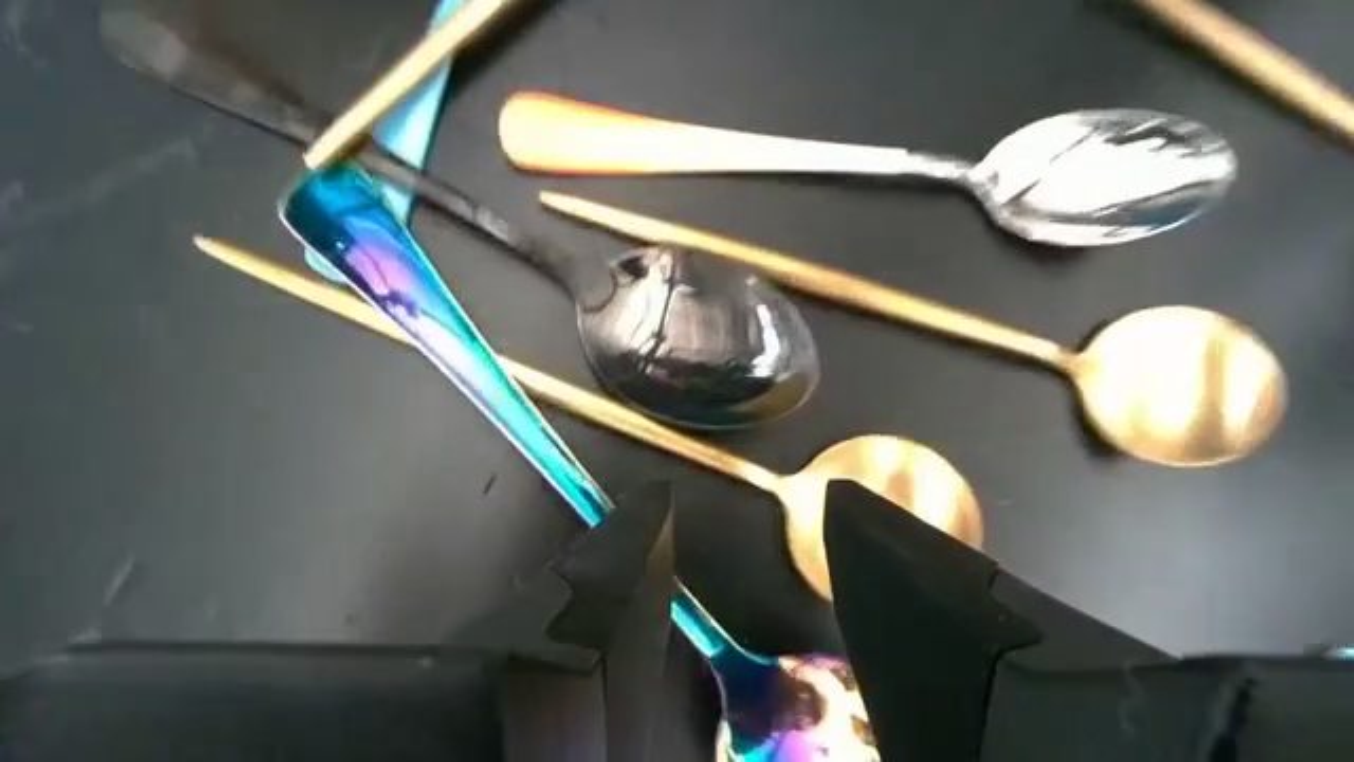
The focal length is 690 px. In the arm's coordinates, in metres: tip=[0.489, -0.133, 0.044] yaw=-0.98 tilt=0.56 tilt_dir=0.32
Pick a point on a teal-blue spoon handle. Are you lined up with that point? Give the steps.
Teal-blue spoon handle: at (458, 363)
Where the gripper would land: (696, 511)
Gap right in the picture ≈ -0.052 m
Gap up in the picture ≈ 0.031 m
Picture right, in the arm's axes = (cos(yaw), sin(yaw)) = (cos(-0.98), sin(-0.98)) = (0.557, -0.830)
Picture up, in the arm's axes = (-sin(yaw), cos(yaw)) = (0.830, 0.557)
Move = gap right * picture right + gap up * picture up = -0.052 * (0.557, -0.830) + 0.031 * (0.830, 0.557) = (-0.003, 0.060) m
Goal = tip + move = (0.489, -0.133) + (-0.003, 0.060) = (0.486, -0.073) m
Distance to move = sqrt((-0.003)^2 + 0.060^2) = 0.060 m
Lined up (within 0.02 m)? 0.060 >= 0.02, so no
